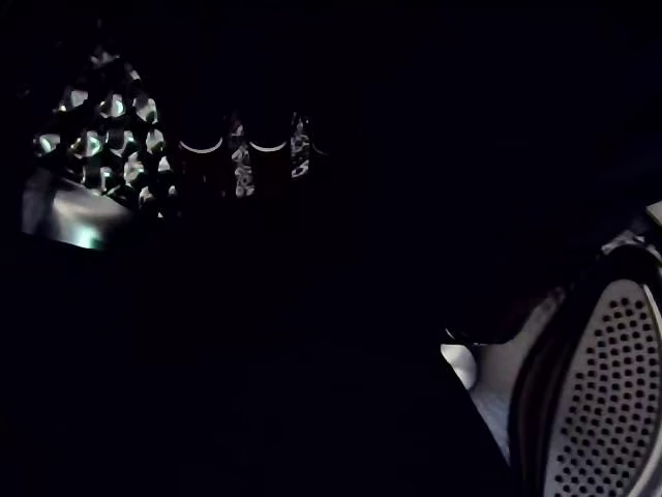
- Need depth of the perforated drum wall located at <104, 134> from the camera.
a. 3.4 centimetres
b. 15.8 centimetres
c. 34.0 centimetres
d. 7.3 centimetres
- d
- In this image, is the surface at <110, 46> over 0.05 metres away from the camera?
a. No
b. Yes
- b
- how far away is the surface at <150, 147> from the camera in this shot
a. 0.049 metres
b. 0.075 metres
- b
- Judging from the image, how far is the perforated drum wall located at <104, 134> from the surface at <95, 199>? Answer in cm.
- 2.3 centimetres.
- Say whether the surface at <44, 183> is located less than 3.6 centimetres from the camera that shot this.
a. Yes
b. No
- b
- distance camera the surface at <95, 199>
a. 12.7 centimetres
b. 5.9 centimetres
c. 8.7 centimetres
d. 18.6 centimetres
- c
